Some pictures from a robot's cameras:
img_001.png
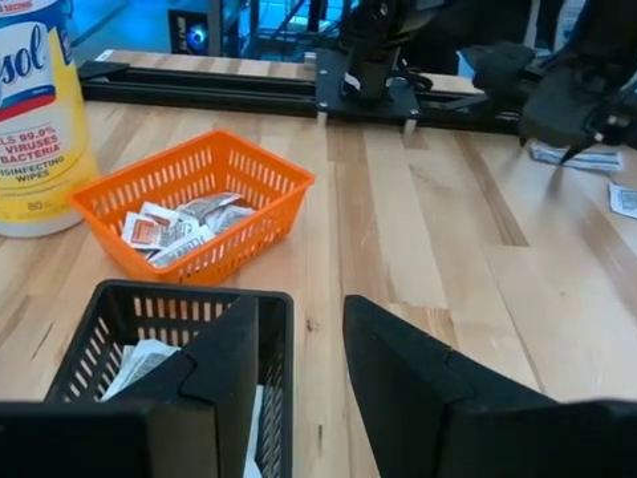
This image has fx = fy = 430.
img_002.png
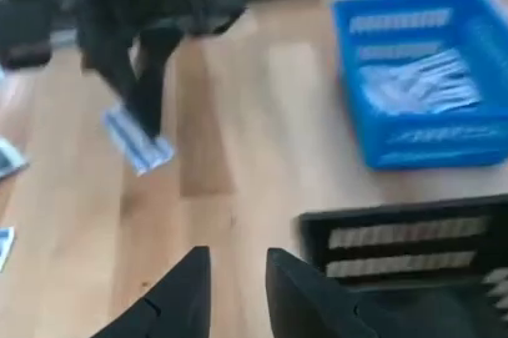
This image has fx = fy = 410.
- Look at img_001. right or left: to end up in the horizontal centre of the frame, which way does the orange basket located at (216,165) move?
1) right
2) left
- 1) right
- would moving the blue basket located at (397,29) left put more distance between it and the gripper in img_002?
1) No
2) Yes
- 1) No
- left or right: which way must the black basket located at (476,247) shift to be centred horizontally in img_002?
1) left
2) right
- 1) left
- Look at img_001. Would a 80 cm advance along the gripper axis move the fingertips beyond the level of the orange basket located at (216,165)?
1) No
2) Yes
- 2) Yes
